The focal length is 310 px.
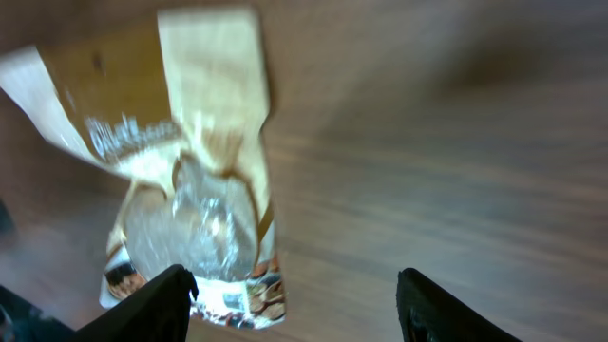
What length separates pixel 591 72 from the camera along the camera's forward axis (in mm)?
103

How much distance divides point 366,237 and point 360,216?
0.014 metres

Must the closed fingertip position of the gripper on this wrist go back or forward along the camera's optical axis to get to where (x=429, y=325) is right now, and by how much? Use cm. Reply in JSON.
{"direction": "back", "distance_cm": 2.2}

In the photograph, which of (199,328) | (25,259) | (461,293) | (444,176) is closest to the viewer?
(444,176)

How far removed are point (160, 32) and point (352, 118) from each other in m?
0.124

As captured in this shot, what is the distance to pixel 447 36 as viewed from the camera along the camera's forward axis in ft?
0.384

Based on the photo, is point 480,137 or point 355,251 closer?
point 480,137

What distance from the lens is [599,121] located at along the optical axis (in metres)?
0.107

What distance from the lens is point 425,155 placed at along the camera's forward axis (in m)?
0.140

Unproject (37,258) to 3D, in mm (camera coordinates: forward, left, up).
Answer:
(469, 405, -137)

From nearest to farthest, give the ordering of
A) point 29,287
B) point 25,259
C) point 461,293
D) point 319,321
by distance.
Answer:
point 461,293 → point 319,321 → point 25,259 → point 29,287

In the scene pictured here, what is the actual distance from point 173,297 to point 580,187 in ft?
0.491

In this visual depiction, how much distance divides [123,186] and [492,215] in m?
0.275

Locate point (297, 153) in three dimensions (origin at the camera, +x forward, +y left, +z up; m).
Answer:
(0.171, 0.002, 0.009)

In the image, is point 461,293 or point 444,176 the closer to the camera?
point 444,176

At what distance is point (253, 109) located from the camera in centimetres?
17.1

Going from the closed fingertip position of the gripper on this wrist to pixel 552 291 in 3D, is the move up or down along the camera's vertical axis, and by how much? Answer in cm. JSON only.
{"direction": "down", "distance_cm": 2.1}

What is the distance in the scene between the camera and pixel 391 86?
0.134 m

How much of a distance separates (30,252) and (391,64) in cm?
59.3

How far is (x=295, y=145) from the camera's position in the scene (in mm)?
169

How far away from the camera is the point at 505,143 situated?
123mm

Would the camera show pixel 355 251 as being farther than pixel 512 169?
Yes

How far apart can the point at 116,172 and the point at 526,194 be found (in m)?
0.287

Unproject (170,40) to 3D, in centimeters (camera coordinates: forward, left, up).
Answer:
(17.7, 7.5, 7.5)

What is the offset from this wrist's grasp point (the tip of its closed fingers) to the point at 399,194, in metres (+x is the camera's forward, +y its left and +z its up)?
(0.059, -0.049, 0.023)

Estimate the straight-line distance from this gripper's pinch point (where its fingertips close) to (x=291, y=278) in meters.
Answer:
0.131

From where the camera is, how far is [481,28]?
0.366ft
